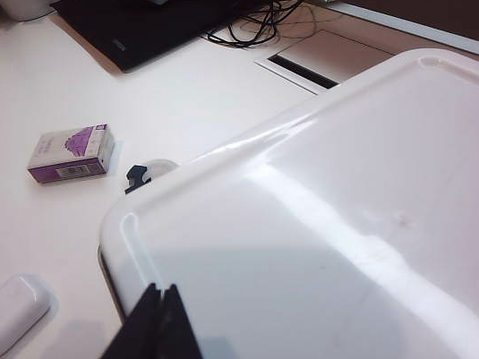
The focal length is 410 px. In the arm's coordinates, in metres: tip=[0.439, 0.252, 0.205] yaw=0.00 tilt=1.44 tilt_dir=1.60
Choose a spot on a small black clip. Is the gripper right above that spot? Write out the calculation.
Small black clip: pixel (133, 175)
Spot straight below the gripper: below the picture
Offset right in the picture ≈ -0.088 m
Offset up in the picture ≈ 0.221 m
Picture right, in the arm's axes = (cos(yaw), sin(yaw)) = (cos(0.00), sin(0.00)) = (1.000, 0.000)
Picture up, in the arm's axes = (-sin(yaw), cos(yaw)) = (0.000, 1.000)
Move = offset right * picture right + offset up * picture up = -0.088 * (1.000, 0.000) + 0.221 * (0.000, 1.000) = (-0.088, 0.221) m
Target = tip + move = (0.439, 0.252) + (-0.088, 0.221) = (0.351, 0.473) m
Length of the move = sqrt((-0.088)^2 + 0.221^2) = 0.238 m
Lined up (within 0.02 m)? 0.238 >= 0.02, so no
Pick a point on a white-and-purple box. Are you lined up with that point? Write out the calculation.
White-and-purple box: pixel (71, 153)
Spot straight below the gripper: below the picture
Offset right in the picture ≈ -0.156 m
Offset up in the picture ≈ 0.256 m
Picture right, in the arm's axes = (cos(yaw), sin(yaw)) = (cos(0.00), sin(0.00)) = (1.000, 0.000)
Picture up, in the arm's axes = (-sin(yaw), cos(yaw)) = (0.000, 1.000)
Move = offset right * picture right + offset up * picture up = -0.156 * (1.000, 0.000) + 0.256 * (0.000, 1.000) = (-0.156, 0.256) m
Target = tip + move = (0.439, 0.252) + (-0.156, 0.256) = (0.283, 0.508) m
Length of the move = sqrt((-0.156)^2 + 0.256^2) = 0.300 m
Lined up (within 0.02 m)? 0.300 >= 0.02, so no
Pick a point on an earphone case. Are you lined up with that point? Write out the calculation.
Earphone case: pixel (8, 314)
Spot straight below the gripper: below the picture
Offset right in the picture ≈ -0.160 m
Offset up in the picture ≈ 0.094 m
Picture right, in the arm's axes = (cos(yaw), sin(yaw)) = (cos(0.00), sin(0.00)) = (1.000, 0.000)
Picture up, in the arm's axes = (-sin(yaw), cos(yaw)) = (0.000, 1.000)
Move = offset right * picture right + offset up * picture up = -0.160 * (1.000, 0.000) + 0.094 * (0.000, 1.000) = (-0.160, 0.094) m
Target = tip + move = (0.439, 0.252) + (-0.160, 0.094) = (0.279, 0.346) m
Length of the move = sqrt((-0.160)^2 + 0.094^2) = 0.186 m
Lined up (within 0.02 m)? 0.186 >= 0.02, so no
